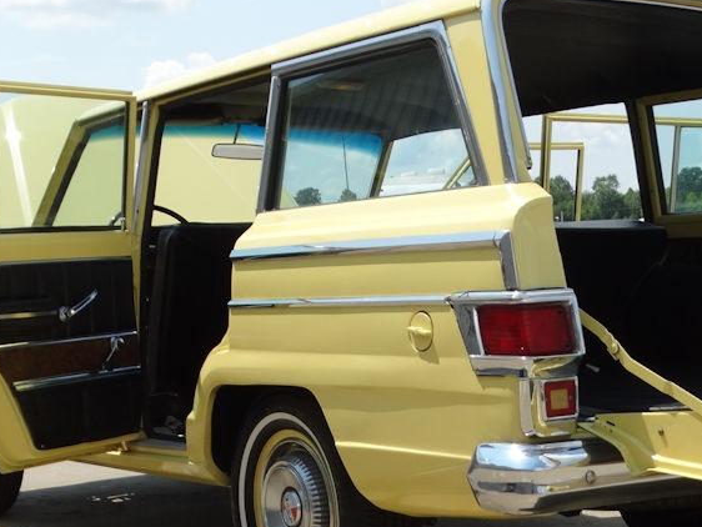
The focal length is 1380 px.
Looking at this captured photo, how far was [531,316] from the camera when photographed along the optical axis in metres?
3.83

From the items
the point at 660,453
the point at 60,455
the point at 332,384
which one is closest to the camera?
the point at 660,453

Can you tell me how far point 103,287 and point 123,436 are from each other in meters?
0.65

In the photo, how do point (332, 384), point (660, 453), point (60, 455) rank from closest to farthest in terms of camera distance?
point (660, 453), point (332, 384), point (60, 455)

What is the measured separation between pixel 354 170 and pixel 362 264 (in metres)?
0.54

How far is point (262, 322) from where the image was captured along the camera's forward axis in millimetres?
4971

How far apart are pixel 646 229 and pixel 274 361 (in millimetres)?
2193

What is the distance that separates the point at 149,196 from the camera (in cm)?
624

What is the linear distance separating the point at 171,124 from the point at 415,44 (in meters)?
2.15

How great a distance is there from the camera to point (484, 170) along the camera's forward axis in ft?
13.8

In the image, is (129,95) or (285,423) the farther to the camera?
(129,95)

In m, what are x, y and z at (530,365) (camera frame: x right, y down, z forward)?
(0.50, 0.28, 3.81)

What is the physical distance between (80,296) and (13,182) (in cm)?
59

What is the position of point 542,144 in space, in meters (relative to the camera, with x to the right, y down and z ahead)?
(0.95, -0.59, 6.82)

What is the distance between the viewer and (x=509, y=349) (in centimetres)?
386

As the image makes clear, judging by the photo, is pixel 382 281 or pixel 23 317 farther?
pixel 23 317

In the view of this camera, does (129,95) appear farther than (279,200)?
Yes

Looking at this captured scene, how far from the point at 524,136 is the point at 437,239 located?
1.31 feet

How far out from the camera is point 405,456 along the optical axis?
4.23m

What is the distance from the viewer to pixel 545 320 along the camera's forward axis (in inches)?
151

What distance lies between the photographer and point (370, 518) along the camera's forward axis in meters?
4.60

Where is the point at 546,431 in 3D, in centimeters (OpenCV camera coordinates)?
(55, 47, 381)

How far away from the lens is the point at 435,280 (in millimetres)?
4135
